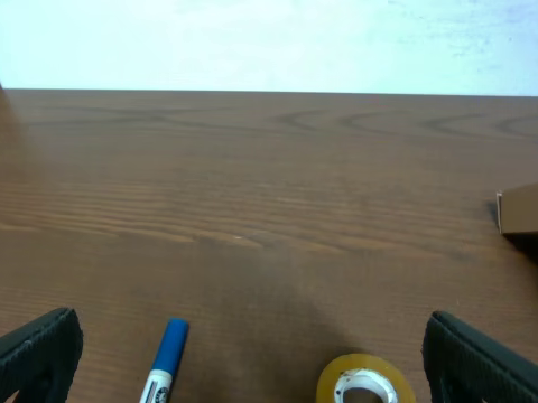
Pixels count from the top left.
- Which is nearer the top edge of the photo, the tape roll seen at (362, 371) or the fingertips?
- The fingertips are nearer the top of the photo than the tape roll seen at (362, 371).
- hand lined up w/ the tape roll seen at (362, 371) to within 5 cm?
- no
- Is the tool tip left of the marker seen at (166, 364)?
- no
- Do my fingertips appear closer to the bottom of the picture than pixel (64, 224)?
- Yes.
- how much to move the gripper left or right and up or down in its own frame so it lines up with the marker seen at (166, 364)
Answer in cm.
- To center the marker seen at (166, 364) on the tool axis, the gripper moves 5.1 cm to the left and 12.3 cm down.
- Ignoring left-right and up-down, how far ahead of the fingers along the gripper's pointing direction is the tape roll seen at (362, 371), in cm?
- Along the tool axis, the tape roll seen at (362, 371) sits beyond the tool tip by 8.1 cm.
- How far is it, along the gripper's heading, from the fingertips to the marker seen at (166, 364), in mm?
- The forward distance from the fingertips along the tool axis to the marker seen at (166, 364) is 91 mm.
